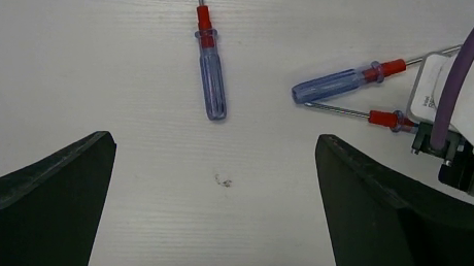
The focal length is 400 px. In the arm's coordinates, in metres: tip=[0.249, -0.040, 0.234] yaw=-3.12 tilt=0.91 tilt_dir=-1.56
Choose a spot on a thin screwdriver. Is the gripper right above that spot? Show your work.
Thin screwdriver: at (394, 121)
Spot straight below the gripper: (220, 121)
Gap right in the picture: about 0.154 m
Gap up in the picture: about 0.001 m
Picture right, in the arm's axes = (cos(yaw), sin(yaw)) = (cos(-3.12), sin(-3.12)) = (-1.000, -0.022)
Picture up, in the arm's axes = (-sin(yaw), cos(yaw)) = (0.022, -1.000)
Move = gap right * picture right + gap up * picture up = 0.154 * (-1.000, -0.022) + 0.001 * (0.022, -1.000) = (-0.154, -0.004) m
Target = tip + move = (0.249, -0.040) + (-0.154, -0.004) = (0.095, -0.044) m
Length of the move = sqrt((-0.154)^2 + (-0.004)^2) = 0.154 m
Lined up (within 0.02 m)? 0.154 >= 0.02, so no
